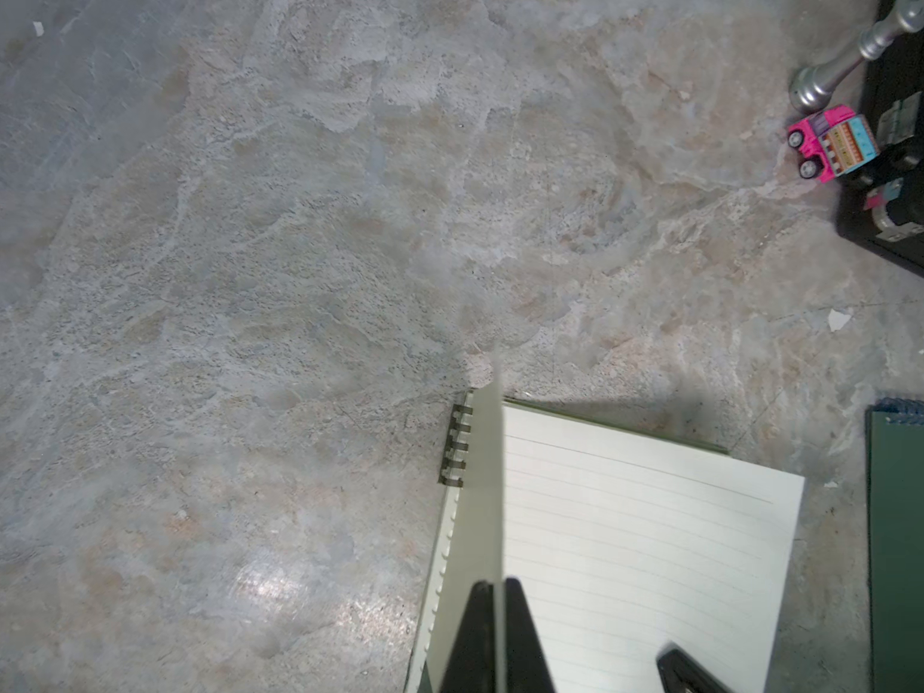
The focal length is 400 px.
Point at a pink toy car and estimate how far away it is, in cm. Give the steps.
Position in the image: (832, 138)
Edge pixels: (819, 112), (843, 174)
Size in the image = √((843 - 819)² + (174 - 112)²) = 66 px
Actual size ≈ 4.4 cm
Distance from the camera = focal length · actual size / size in the image = 400 · 4.4 / 66 = 26.7 cm
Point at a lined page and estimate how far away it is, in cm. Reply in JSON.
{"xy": [648, 529], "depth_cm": 23.9}
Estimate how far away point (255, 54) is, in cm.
23.7
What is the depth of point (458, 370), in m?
0.243
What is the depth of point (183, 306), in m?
0.219
